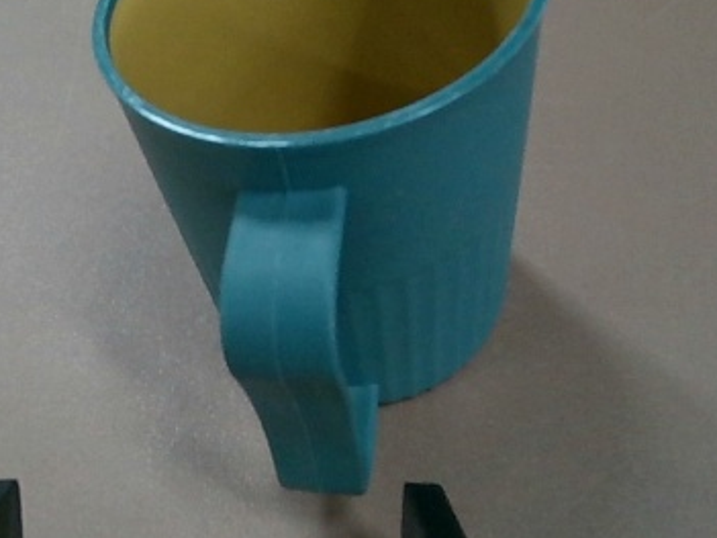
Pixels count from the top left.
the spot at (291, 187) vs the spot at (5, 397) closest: the spot at (291, 187)
